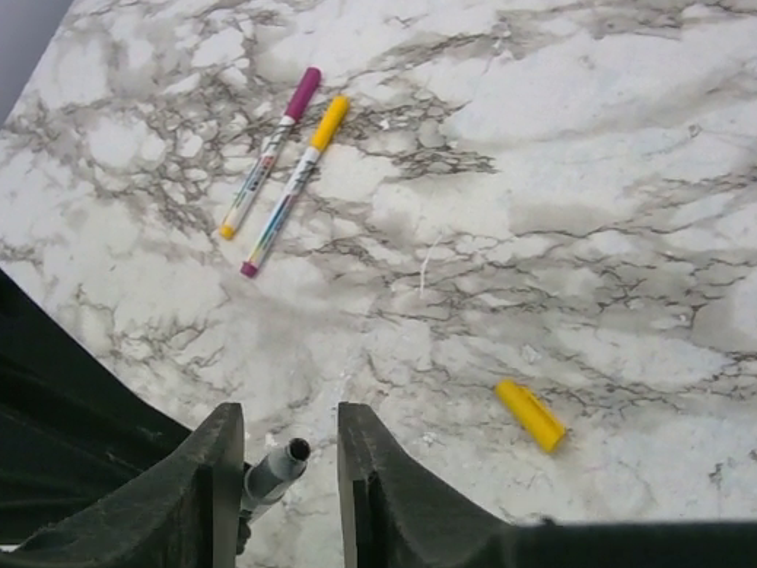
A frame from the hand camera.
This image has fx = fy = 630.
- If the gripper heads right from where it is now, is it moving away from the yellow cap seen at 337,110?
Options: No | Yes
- No
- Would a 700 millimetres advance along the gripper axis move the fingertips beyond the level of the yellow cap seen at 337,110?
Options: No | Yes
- Yes
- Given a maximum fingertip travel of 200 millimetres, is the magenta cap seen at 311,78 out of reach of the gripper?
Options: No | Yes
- Yes
